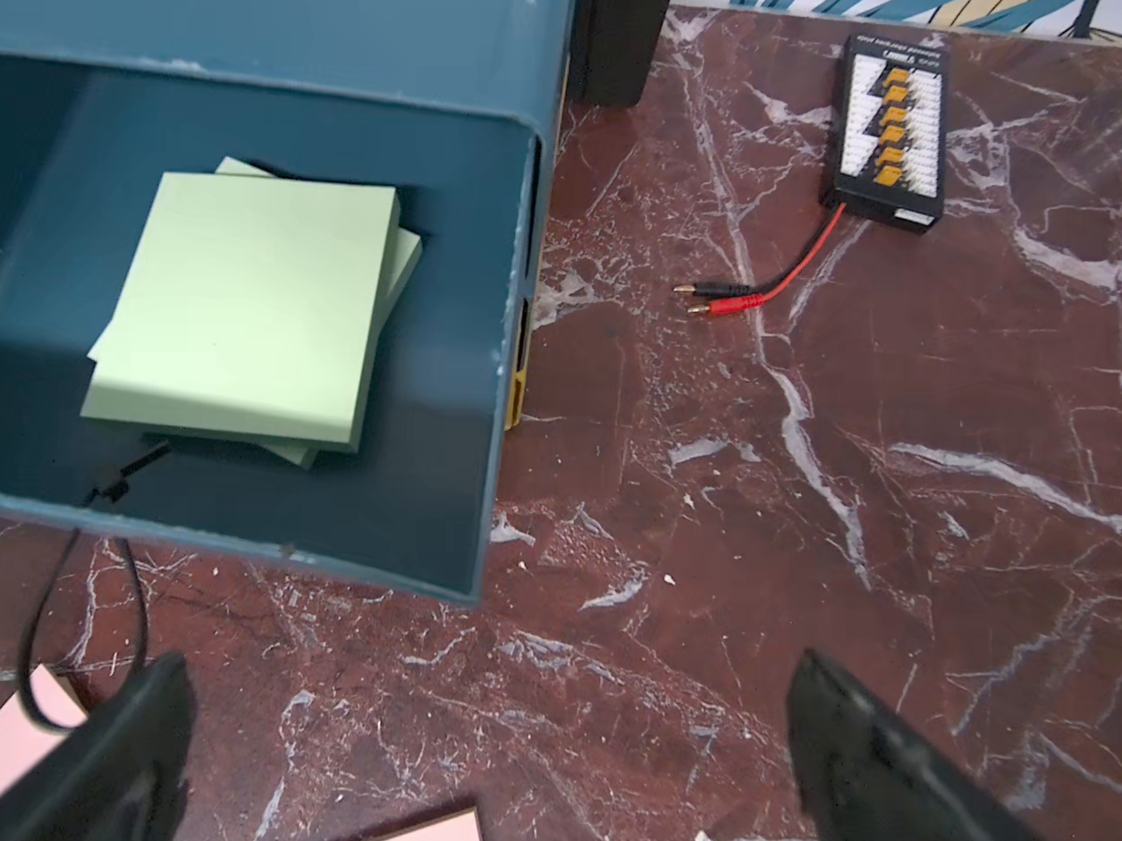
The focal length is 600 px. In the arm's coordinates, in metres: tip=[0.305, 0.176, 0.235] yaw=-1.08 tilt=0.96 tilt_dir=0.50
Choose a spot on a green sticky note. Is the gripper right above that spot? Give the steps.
Green sticky note: at (237, 339)
Spot straight below the gripper: (496, 687)
Error right in the image ≈ -0.073 m
Error up in the image ≈ 0.080 m
Image right, in the arm's axes = (cos(yaw), sin(yaw)) = (cos(-1.08), sin(-1.08)) = (0.471, -0.882)
Image up, in the arm's axes = (-sin(yaw), cos(yaw)) = (0.882, 0.471)
Move = error right · image right + error up · image up = -0.073 · (0.471, -0.882) + 0.080 · (0.882, 0.471) = (0.036, 0.102) m
Goal = tip + move = (0.305, 0.176) + (0.036, 0.102) = (0.341, 0.278) m
Distance to move = √(0.036² + 0.102²) = 0.108 m
Lined up (within 0.02 m)? 0.108 ≥ 0.02, so no
